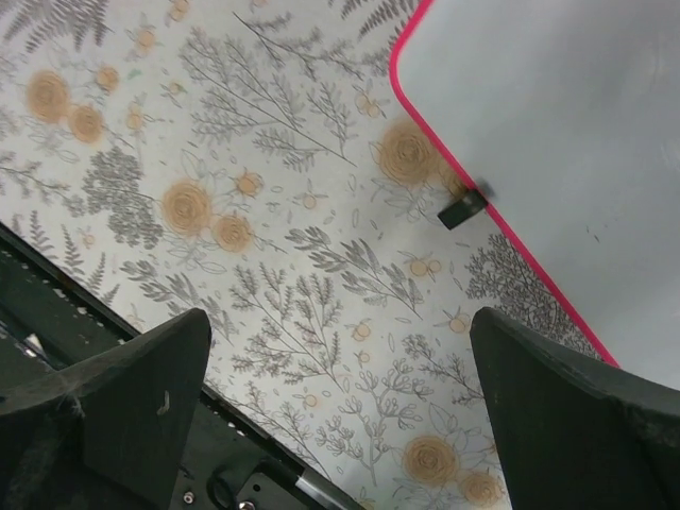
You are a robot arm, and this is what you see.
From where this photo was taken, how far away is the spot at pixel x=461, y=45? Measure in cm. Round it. 24 cm
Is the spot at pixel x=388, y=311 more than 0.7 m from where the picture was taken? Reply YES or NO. NO
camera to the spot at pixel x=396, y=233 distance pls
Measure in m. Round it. 0.32 m
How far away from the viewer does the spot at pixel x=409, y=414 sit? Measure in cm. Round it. 33 cm
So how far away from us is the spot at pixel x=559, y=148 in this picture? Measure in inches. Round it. 9 in
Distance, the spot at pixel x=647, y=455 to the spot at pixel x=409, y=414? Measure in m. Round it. 0.28 m
